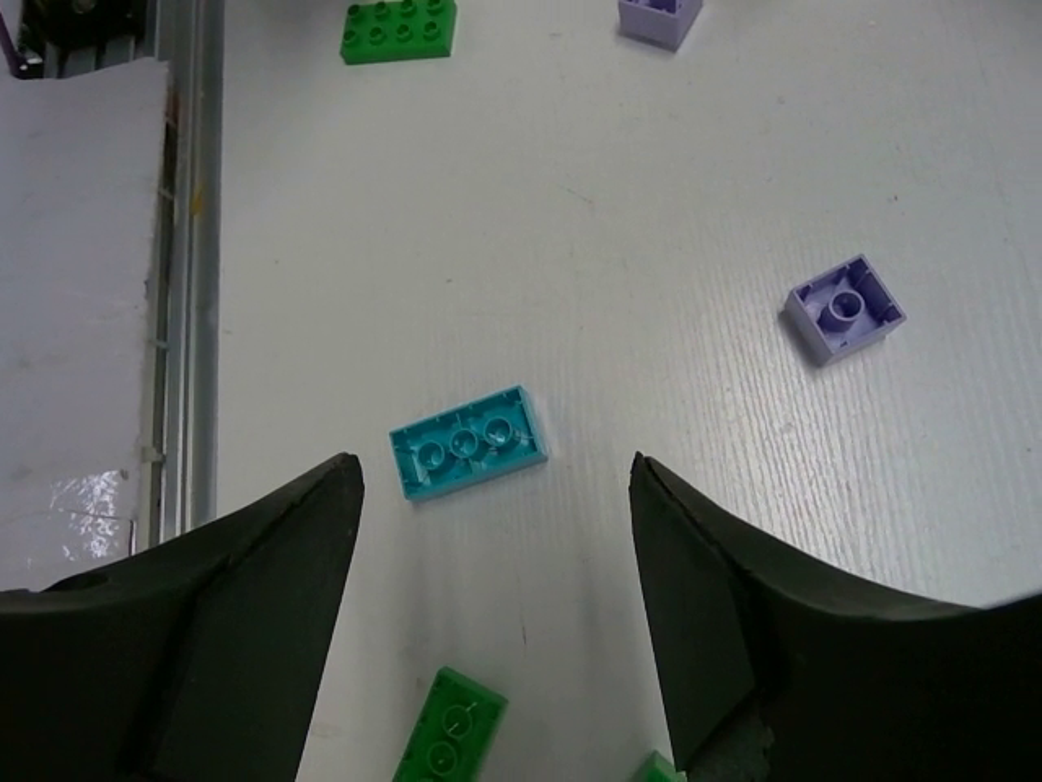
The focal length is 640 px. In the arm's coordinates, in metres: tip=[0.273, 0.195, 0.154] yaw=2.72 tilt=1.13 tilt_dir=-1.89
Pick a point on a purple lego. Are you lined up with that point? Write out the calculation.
Purple lego: pixel (844, 310)
Spot straight below the gripper: (572, 510)
Gap right in the image ~ 0.117 m
Gap up in the image ~ 0.081 m
Image right, in the arm's axes = (cos(yaw), sin(yaw)) = (cos(2.72), sin(2.72)) = (-0.912, 0.409)
Image up, in the arm's axes = (-sin(yaw), cos(yaw)) = (-0.409, -0.912)
Move = gap right * image right + gap up * image up = 0.117 * (-0.912, 0.409) + 0.081 * (-0.409, -0.912) = (-0.140, -0.026) m
Goal = tip + move = (0.273, 0.195) + (-0.140, -0.026) = (0.133, 0.169) m
Length of the move = sqrt((-0.140)**2 + (-0.026)**2) = 0.142 m
Lined up (within 0.02 m)? 0.142 >= 0.02, so no
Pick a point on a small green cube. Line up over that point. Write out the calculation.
Small green cube: pixel (411, 28)
Spot straight below the gripper: (572, 510)
Gap right in the image ~ -0.083 m
Gap up in the image ~ 0.255 m
Image right, in the arm's axes = (cos(yaw), sin(yaw)) = (cos(2.72), sin(2.72)) = (-0.912, 0.409)
Image up, in the arm's axes = (-sin(yaw), cos(yaw)) = (-0.409, -0.912)
Move = gap right * image right + gap up * image up = -0.083 * (-0.912, 0.409) + 0.255 * (-0.409, -0.912) = (-0.029, -0.267) m
Goal = tip + move = (0.273, 0.195) + (-0.029, -0.267) = (0.244, -0.072) m
Length of the move = sqrt((-0.029)**2 + (-0.267)**2) = 0.269 m
Already lined up (within 0.02 m)? 0.269 >= 0.02, so no
